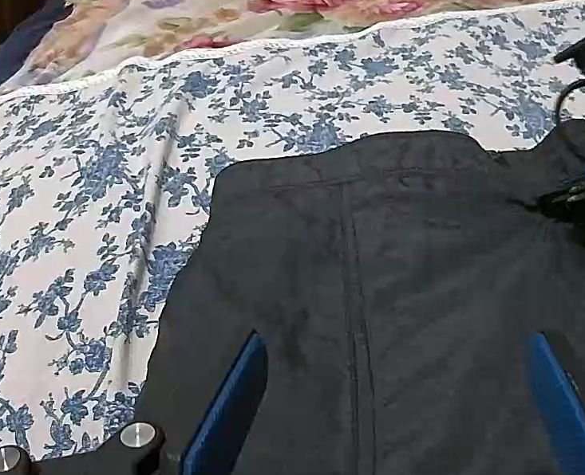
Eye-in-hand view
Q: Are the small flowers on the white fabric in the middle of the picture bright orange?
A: No, the small flowers on the white fabric are blue.
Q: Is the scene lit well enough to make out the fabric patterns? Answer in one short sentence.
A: Yes, the lighting is good enough to make the patterns easy to see, though the picture is a little soft.
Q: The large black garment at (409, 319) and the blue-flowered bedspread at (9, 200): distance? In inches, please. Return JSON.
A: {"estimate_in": 15.3}
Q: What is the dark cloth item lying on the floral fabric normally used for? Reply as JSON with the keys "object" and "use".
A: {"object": "dark garment", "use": "being worn as clothing"}
